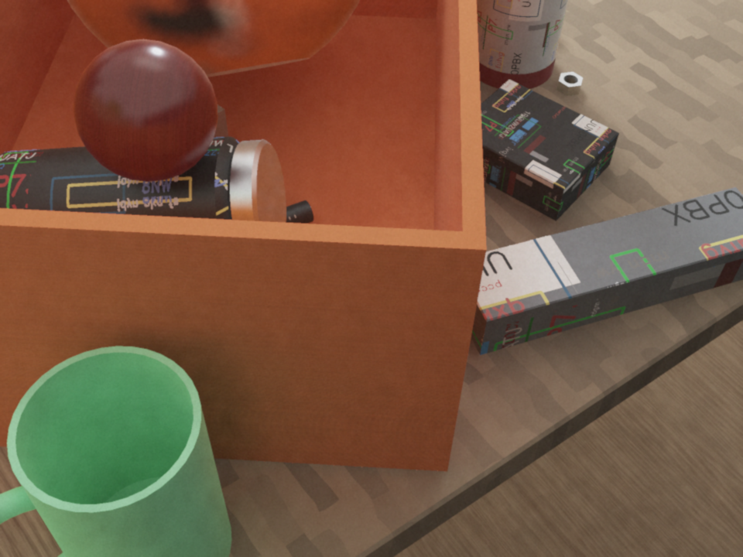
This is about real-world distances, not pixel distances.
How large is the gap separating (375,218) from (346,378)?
18.9 cm

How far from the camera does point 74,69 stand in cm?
65.2

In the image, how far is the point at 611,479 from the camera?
1369 mm

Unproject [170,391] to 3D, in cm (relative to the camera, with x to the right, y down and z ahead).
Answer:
(-8.4, 4.7, 37.3)

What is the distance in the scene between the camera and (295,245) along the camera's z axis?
326 mm

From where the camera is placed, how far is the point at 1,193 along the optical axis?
0.459 m

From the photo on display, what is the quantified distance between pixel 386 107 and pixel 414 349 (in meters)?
0.300

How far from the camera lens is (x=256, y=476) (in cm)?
45.0

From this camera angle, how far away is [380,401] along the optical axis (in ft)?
1.329

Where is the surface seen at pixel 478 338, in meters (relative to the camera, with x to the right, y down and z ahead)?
(0.060, 0.033, 0.494)

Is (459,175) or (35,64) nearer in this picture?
(459,175)

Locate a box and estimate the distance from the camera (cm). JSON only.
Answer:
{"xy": [608, 269], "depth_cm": 49.9}

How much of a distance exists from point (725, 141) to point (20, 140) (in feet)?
1.590

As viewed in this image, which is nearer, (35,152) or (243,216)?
(243,216)

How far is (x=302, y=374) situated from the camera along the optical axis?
1.284ft

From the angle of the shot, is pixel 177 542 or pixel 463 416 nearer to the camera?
pixel 177 542

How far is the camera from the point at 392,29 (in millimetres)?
690

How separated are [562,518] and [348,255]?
1102 millimetres
